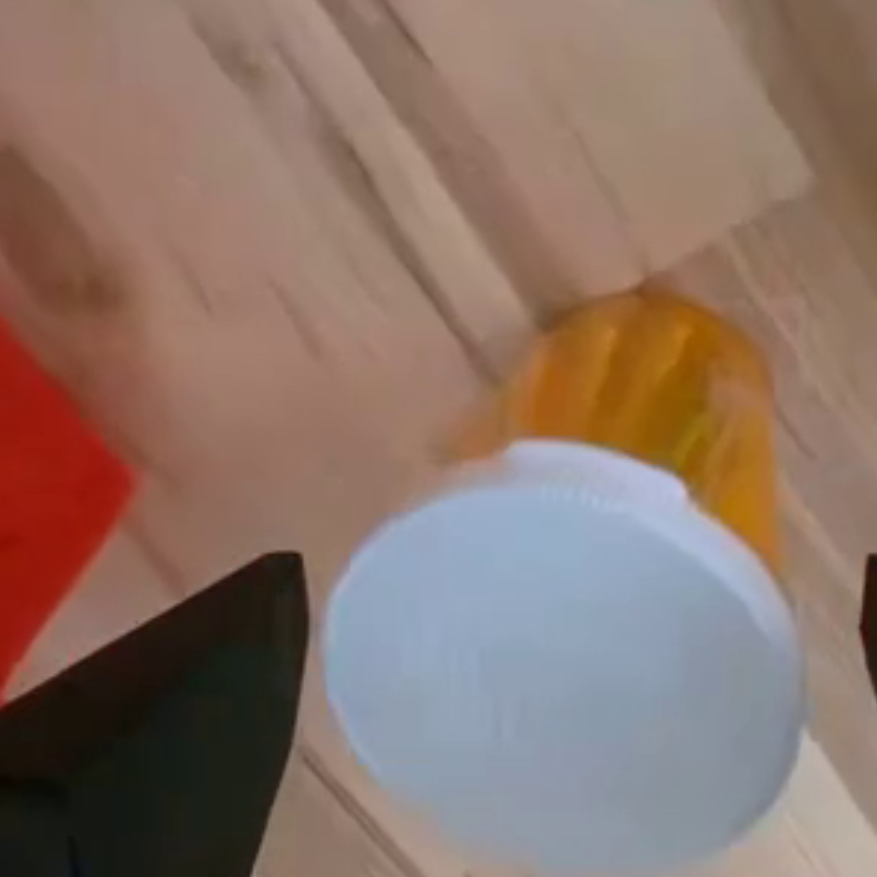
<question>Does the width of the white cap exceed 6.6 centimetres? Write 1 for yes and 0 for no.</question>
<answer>0</answer>
